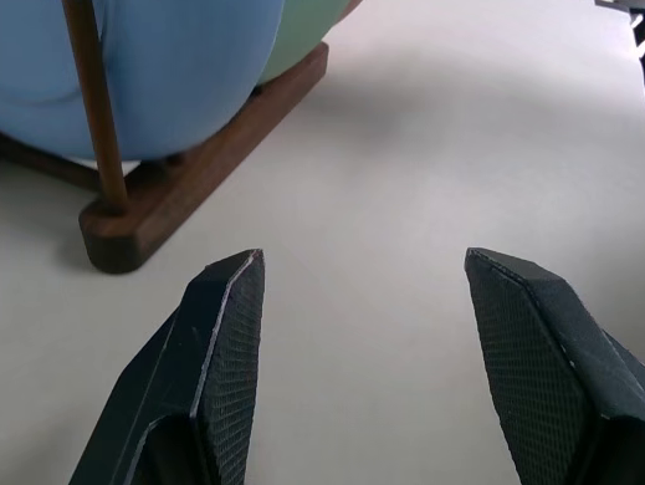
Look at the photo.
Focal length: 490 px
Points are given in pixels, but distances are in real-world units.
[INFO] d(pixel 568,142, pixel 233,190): 217 mm.
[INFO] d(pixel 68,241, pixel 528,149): 252 mm.
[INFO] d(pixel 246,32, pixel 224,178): 90 mm.
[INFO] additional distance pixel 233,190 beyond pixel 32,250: 43 mm.
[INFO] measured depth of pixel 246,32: 151 mm.
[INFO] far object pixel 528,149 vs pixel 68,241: Pixel 528,149.
